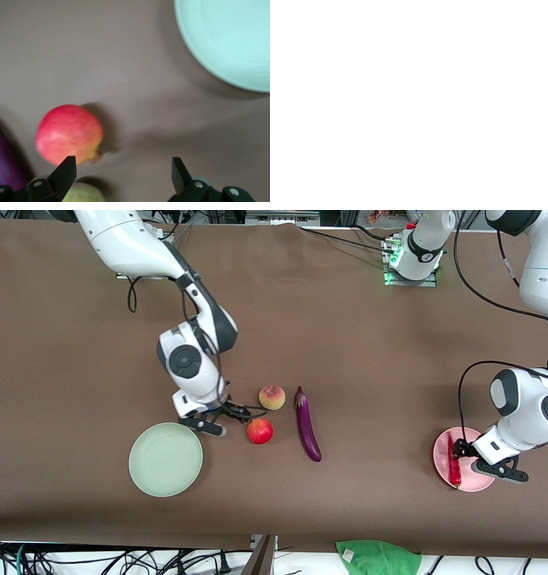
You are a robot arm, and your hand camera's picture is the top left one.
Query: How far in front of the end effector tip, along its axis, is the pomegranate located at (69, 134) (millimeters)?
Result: Something like 32mm.
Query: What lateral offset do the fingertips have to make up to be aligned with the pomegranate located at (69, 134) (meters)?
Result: About 0.068m left.
